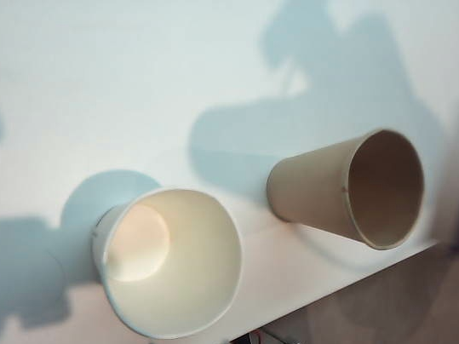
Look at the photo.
If I exchange the positions of the tan cup located at [356, 189] and the white cup located at [166, 247], which way does the white cup located at [166, 247] travel in this photo, right or left? right
Is this statement true or false: the white cup located at [166, 247] is not to the right of the tan cup located at [356, 189]? true
